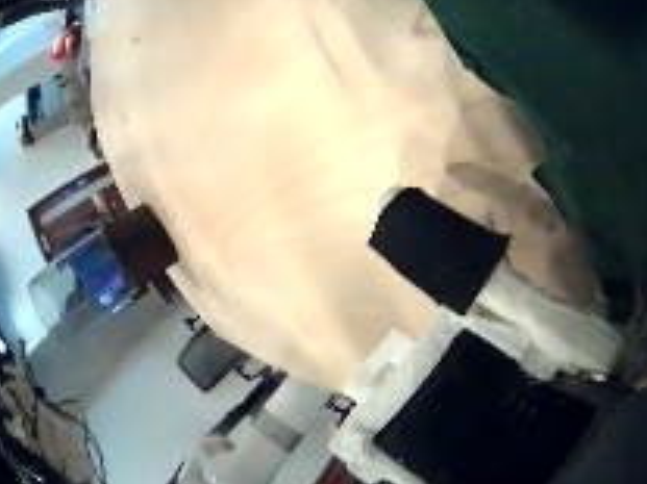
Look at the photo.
Q1. i need the depth for the point at 326,192
Use a full sentence.
A1. The estimated depth of the point at 326,192 from the camera is 9.9 centimeters.

Q2. In terms of distance to the camera, which is greater: the point at 267,95 or the point at 332,70? Use a full sentence.
A2. Comparing the point at 332,70 and the point at 267,95, the more distant object is the point at 267,95.

Q3. depth of the point at 323,85
Use a full sentence.
A3. From the lens, the point at 323,85 is about 7.1 centimeters away.

Q4. When you look at this photo, can you tell me which of the two, the point at 348,229 or the point at 245,382, is positioned farther away from the camera that took it? Use a full sentence.
A4. Of the point at 348,229 and the point at 245,382, the one sitting further away is the point at 245,382.

Q5. Judging from the image, how far is the point at 326,192 from the point at 267,95? Use a full sentence.
A5. The real-world distance between the point at 326,192 and the point at 267,95 is approximately 4.9 centimeters.

Q6. distance the point at 245,382 and the point at 332,70
Use a full sentence.
A6. The distance of the point at 245,382 from the point at 332,70 is about 238.9 centimeters.

Q7. What is the direct line distance between the point at 251,107 and the point at 348,229? Use a full sentence.
A7. The segment joining the point at 251,107 and the point at 348,229 has a length of 7.2 centimeters.

